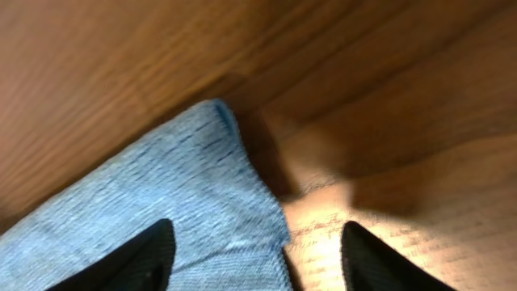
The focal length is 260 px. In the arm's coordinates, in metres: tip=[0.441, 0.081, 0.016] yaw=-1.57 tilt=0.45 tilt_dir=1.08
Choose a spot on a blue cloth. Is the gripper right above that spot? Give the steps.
Blue cloth: pixel (180, 178)
Spot straight below the gripper: (273, 217)
Offset right in the image ≈ -0.045 m
Offset up in the image ≈ 0.011 m
Image right, in the arm's axes = (cos(yaw), sin(yaw)) = (cos(-1.57), sin(-1.57)) = (0.001, -1.000)
Image up, in the arm's axes = (-sin(yaw), cos(yaw)) = (1.000, 0.001)
Move = offset right · image right + offset up · image up = -0.045 · (0.001, -1.000) + 0.011 · (1.000, 0.001) = (0.011, 0.045) m
Goal = tip + move = (0.441, 0.081) + (0.011, 0.045) = (0.452, 0.126) m
Length of the move = √(0.011² + 0.045²) = 0.046 m
Lined up (within 0.02 m)? 0.046 ≥ 0.02, so no
